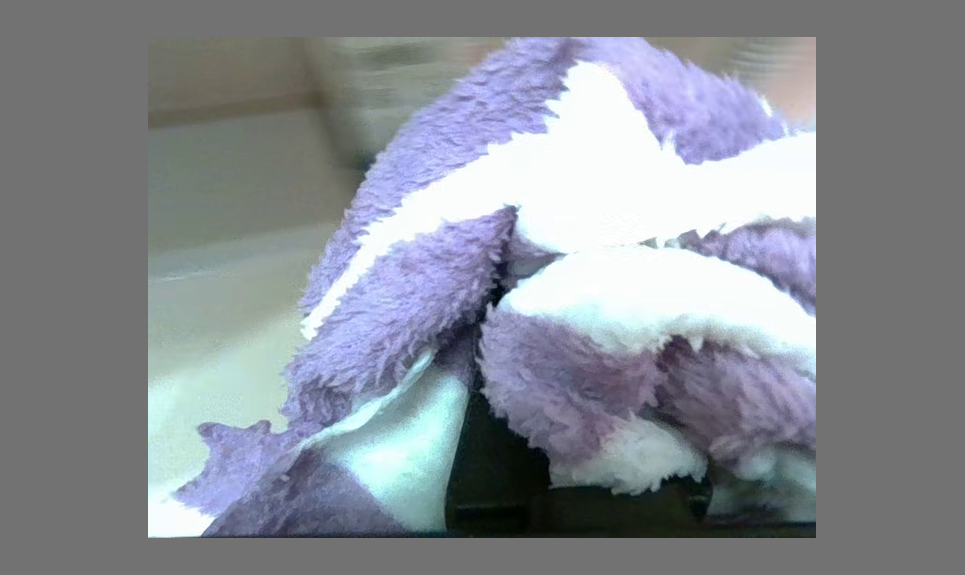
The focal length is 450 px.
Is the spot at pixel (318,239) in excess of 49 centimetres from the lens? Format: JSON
{"estimate": false}
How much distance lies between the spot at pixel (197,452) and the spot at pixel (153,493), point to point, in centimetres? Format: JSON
{"estimate_cm": 4.0}
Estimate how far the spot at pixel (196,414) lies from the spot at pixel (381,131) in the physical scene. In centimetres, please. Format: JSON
{"estimate_cm": 26.2}
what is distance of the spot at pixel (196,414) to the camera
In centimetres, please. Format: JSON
{"estimate_cm": 36.3}
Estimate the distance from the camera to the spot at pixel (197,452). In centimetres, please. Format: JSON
{"estimate_cm": 35.9}
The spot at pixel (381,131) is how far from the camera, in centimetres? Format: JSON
{"estimate_cm": 31.7}
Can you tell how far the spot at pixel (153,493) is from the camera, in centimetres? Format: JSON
{"estimate_cm": 35.3}
